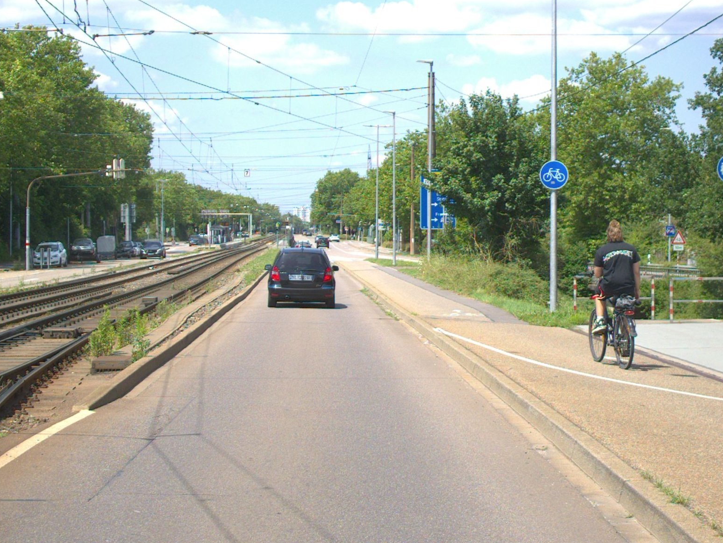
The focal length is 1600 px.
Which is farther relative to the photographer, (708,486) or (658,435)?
(658,435)

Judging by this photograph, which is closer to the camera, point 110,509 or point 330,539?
point 330,539

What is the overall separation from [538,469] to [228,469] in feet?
7.08

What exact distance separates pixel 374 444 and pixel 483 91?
131 ft

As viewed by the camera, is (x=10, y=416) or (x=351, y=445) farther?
(x=10, y=416)

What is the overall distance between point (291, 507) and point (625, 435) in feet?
12.0

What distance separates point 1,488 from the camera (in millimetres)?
9642

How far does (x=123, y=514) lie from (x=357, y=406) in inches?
263

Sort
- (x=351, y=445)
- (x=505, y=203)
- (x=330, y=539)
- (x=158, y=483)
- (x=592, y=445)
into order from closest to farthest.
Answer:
(x=330, y=539)
(x=158, y=483)
(x=592, y=445)
(x=351, y=445)
(x=505, y=203)

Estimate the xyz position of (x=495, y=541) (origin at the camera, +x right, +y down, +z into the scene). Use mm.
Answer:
(698, 1394, 8305)

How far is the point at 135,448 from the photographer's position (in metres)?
12.0

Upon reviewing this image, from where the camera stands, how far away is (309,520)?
347 inches

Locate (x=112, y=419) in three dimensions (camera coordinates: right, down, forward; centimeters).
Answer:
(-211, 125, 1354)

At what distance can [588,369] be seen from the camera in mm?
18813

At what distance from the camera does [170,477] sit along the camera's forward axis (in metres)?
10.4

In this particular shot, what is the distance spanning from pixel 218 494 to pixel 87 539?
163cm

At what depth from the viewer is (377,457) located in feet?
37.7

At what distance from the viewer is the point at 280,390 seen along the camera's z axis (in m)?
17.2

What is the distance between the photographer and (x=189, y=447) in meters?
12.2

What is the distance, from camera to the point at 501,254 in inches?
1979

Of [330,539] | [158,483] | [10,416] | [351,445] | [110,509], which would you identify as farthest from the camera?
[10,416]

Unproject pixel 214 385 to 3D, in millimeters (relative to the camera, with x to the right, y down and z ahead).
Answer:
(-1634, 1257, 17716)

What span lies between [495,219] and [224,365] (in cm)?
3062
